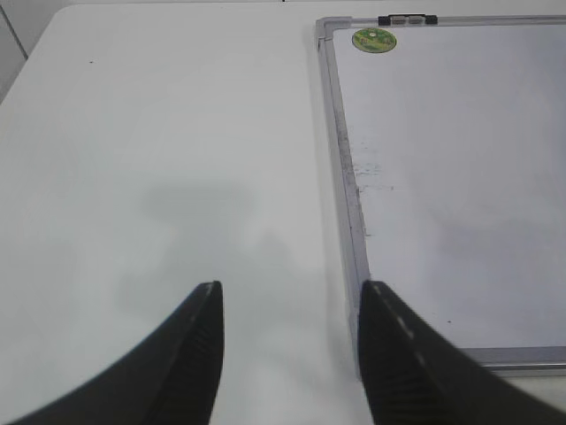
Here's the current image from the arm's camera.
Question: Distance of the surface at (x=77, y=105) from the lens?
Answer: 48.0 cm

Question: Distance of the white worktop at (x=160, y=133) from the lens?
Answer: 45.2 cm

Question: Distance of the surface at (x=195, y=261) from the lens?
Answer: 35.6 cm

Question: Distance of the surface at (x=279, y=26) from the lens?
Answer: 57.6 cm

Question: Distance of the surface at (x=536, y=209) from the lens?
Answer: 38.0 cm

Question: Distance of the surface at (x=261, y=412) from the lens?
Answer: 28.5 cm

